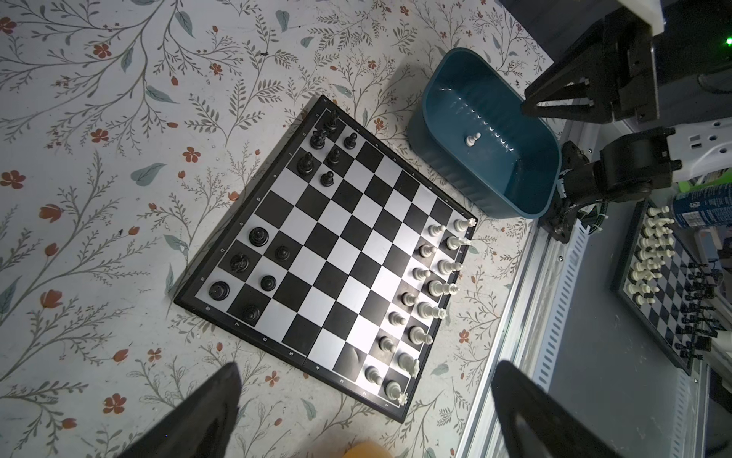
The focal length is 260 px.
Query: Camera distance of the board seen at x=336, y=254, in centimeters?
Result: 31.1 centimetres
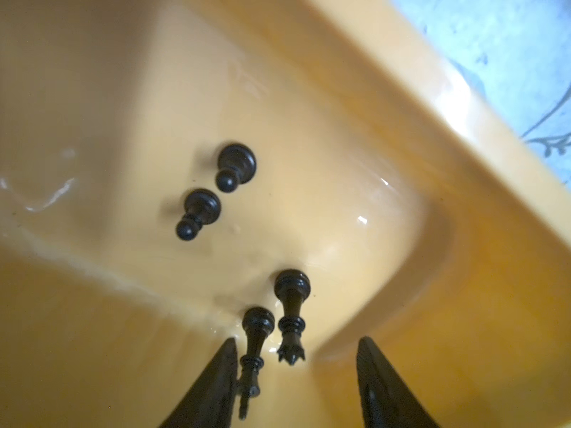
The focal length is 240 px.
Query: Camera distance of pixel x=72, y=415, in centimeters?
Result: 10.2 centimetres
